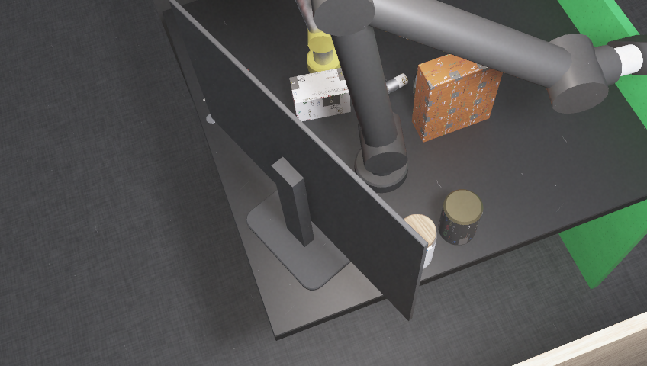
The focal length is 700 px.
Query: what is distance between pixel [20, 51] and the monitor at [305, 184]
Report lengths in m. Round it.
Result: 1.8
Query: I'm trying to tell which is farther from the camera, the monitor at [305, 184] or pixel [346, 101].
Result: pixel [346, 101]
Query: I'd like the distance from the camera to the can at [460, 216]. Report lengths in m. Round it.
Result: 1.3
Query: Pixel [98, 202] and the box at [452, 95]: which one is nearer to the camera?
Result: box at [452, 95]
